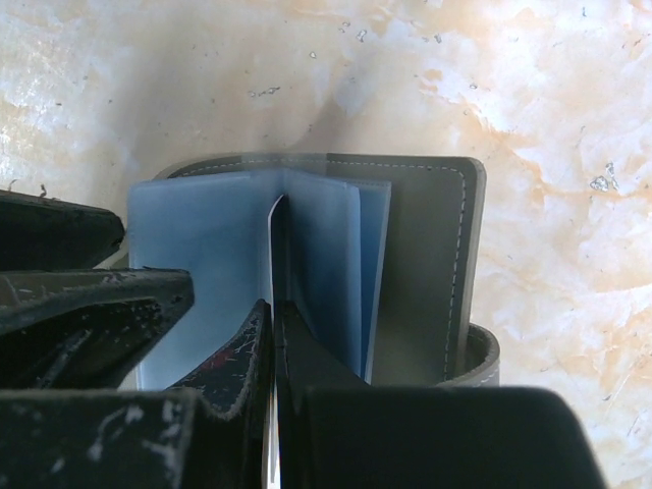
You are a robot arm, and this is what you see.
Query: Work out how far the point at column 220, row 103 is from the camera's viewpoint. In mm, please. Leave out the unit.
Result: 160
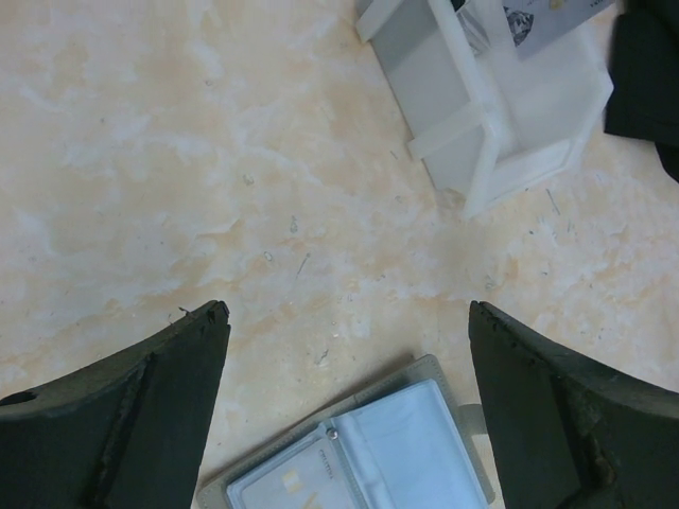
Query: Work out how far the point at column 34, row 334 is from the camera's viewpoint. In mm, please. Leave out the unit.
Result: 223
